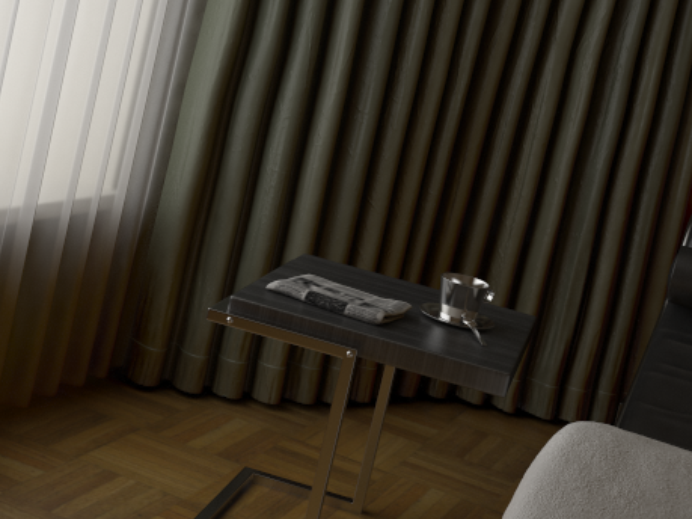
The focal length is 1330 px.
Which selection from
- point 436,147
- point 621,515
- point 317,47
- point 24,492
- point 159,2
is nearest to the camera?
point 621,515

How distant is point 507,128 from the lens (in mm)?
3634

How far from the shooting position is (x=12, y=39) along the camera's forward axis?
2647 millimetres

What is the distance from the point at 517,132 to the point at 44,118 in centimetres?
146

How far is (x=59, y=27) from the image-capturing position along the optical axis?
2724 millimetres

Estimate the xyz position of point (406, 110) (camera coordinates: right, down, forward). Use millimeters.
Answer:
(155, -383, 3420)

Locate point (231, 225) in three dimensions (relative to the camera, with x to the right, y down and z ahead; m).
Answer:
(-0.28, -0.09, 3.35)

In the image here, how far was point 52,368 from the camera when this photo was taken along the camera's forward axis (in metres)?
3.11

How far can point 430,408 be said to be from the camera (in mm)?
3783

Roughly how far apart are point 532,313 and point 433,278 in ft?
1.03

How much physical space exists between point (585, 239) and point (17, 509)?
1.79 metres

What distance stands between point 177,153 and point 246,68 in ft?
0.88

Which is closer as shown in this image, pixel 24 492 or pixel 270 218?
pixel 24 492

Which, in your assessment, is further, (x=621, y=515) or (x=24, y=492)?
(x=24, y=492)

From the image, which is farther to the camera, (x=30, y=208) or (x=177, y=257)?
(x=177, y=257)

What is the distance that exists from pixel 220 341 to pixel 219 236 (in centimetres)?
28

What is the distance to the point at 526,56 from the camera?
11.8ft

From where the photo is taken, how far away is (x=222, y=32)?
10.5 ft

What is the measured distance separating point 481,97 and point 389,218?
1.35 ft

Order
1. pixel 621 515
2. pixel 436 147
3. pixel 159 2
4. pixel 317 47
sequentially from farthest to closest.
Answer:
pixel 436 147
pixel 317 47
pixel 159 2
pixel 621 515

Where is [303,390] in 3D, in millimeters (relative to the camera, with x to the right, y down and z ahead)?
(-106, 330, 3512)

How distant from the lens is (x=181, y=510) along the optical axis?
9.14 ft

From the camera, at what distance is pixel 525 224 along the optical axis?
12.2 ft
